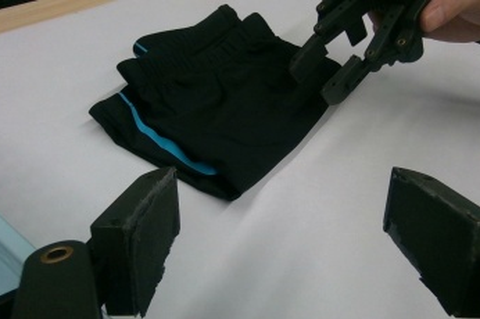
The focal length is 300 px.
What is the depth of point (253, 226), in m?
0.220
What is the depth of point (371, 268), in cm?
21.3
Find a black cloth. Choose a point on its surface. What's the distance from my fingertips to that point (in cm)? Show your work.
Where the fingertips would meet: pixel (282, 186), depth ≈ 11.4 cm
Black cloth: pixel (212, 100), depth ≈ 27.9 cm
Forward = object depth − fingertip depth = 27.9 − 11.4 = 16.5 cm
Right of the fingertips ≈ -5.0 cm
Down from the fingertips ≈ -6.9 cm
Straight-line distance = √(forward² + right² + down²) = √(16.5² + (-5.0)² + (-6.9)²) = 18.6 cm
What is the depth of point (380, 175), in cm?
27.3
